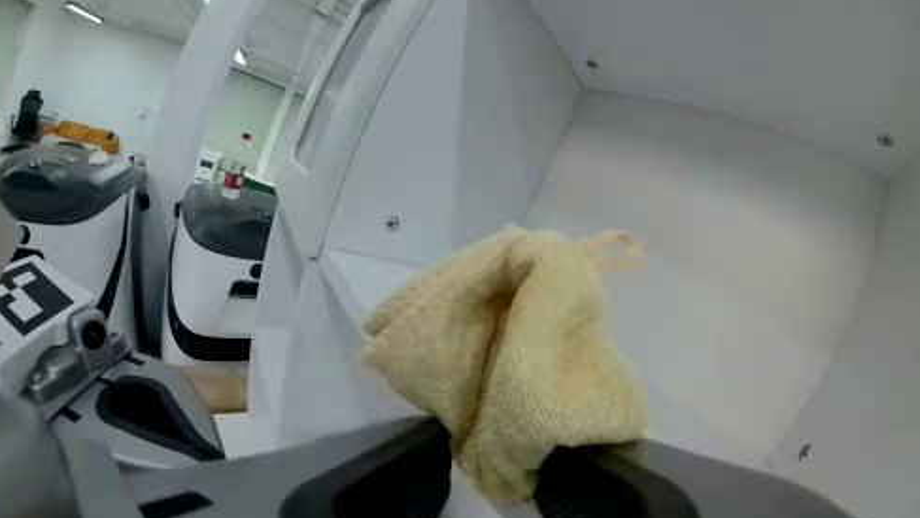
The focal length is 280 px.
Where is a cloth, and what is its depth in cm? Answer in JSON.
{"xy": [512, 354], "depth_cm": 7.8}
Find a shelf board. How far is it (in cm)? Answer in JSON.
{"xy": [724, 437], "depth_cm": 21.5}
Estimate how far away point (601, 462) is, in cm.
6.3
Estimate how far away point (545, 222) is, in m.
0.36
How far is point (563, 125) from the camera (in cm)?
35.1
